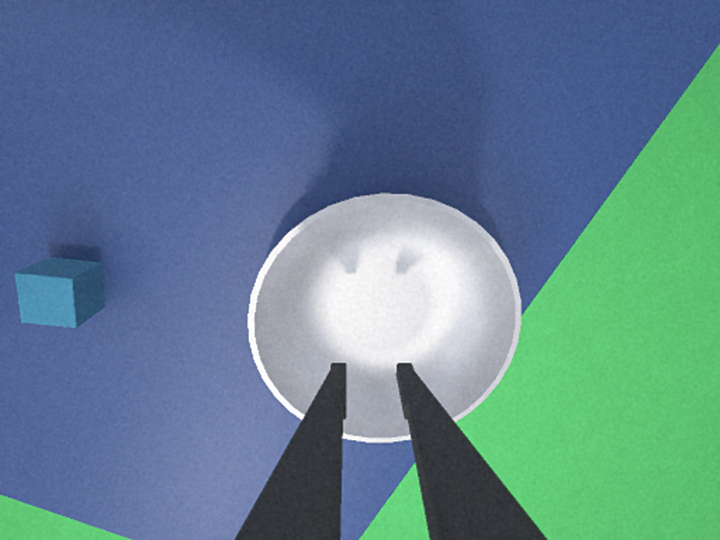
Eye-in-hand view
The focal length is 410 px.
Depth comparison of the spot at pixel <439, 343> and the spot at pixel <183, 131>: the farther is the spot at pixel <439, 343>.
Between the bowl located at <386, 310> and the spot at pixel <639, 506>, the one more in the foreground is the bowl located at <386, 310>.
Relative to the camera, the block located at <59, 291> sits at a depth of 21 centimeters.
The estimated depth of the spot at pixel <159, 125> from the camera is 21 centimeters.
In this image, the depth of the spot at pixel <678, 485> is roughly 133 centimeters.
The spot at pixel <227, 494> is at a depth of 29 centimeters.
